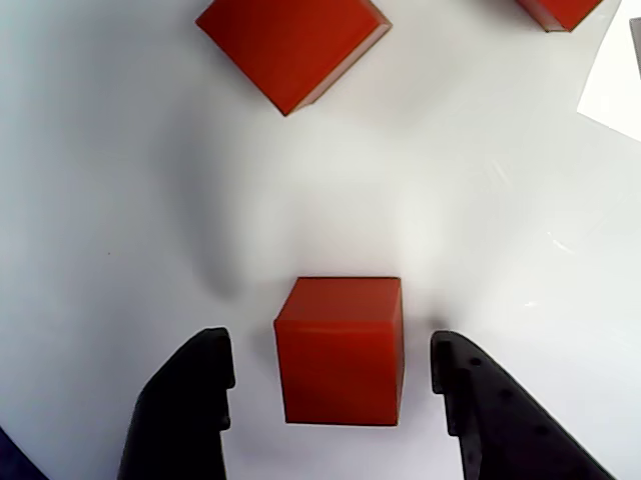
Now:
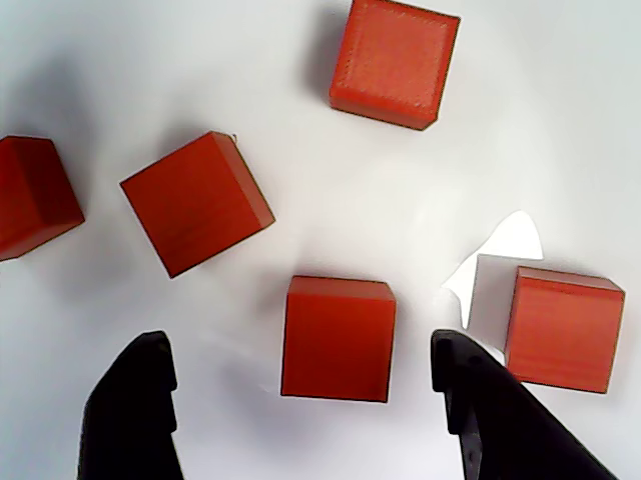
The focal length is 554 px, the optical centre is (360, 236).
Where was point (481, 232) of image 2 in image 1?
out of view
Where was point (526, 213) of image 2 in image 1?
out of view
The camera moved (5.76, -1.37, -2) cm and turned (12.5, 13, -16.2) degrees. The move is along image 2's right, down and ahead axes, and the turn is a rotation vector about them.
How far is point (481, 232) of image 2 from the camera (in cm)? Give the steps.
Same point in image 1: out of view, so can't triangulate
Depth by eye ~ 12.1 cm
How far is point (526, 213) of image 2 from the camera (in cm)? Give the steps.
Same point in image 1: out of view, so can't triangulate
Depth by eye ~ 12.2 cm
